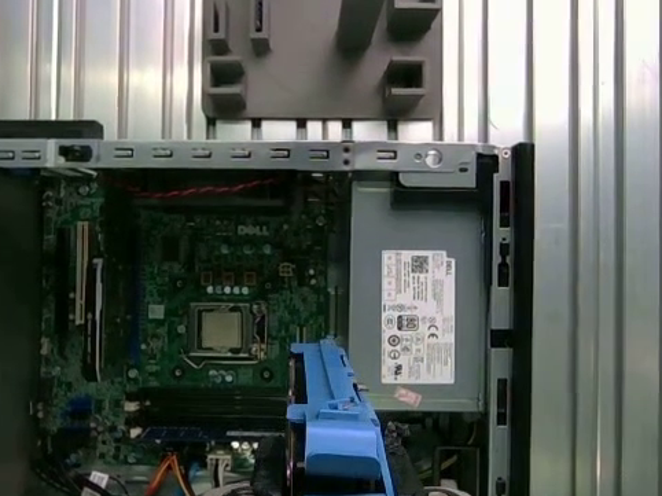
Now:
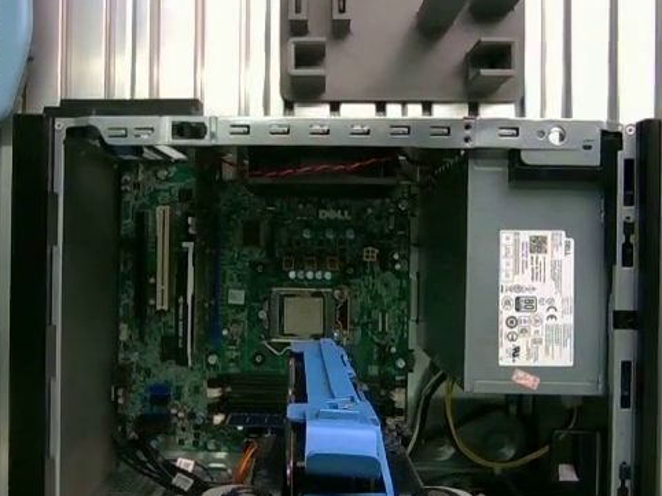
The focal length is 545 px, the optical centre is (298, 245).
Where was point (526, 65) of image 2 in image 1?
[444, 83]
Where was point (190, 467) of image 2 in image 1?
[104, 481]
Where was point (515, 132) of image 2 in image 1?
[393, 155]
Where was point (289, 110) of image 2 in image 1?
[211, 127]
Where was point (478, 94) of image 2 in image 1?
[396, 111]
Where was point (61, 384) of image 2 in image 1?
out of view
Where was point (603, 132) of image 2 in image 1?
[479, 155]
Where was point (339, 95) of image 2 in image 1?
[261, 112]
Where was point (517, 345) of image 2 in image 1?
[399, 363]
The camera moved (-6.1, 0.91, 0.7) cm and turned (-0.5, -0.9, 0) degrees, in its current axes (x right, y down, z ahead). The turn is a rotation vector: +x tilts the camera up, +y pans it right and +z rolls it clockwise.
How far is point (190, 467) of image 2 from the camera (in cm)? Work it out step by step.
In image 1: (104, 481)
Lens distortion: small
With the camera's turn undone = (104, 481) rotated by (0.5, 0.9, 0) degrees = (114, 474)
Disparity in x = 114 - 190 = -76 px
Pixels from centre = 114 - 298 = -184 px
Depth = (focal length * move right - pixels from centre * move ahead) / disparity = (545 * (-6.1) - (-184) * 0.7) / (-76) = (-3324.5 - (-128.8)) / (-76) = -3195.7 / (-76) = 42.0 cm
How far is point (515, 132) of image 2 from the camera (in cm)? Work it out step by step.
In image 1: (393, 155)
Lens distortion: small
With the camera's turn undone = (393, 155) rotated by (0.5, 0.9, 0) degrees = (402, 150)
Disparity in x = 402 - 515 = -113 px
Pixels from centre = 402 - 298 = 104 px
Depth = (focal length * move right - pixels from centre * move ahead) / disparity = (545 * (-6.1) - 104 * 0.7) / (-113) = (-3324.5 - 72.8) / (-113) = -3397.3 / (-113) = 30.1 cm
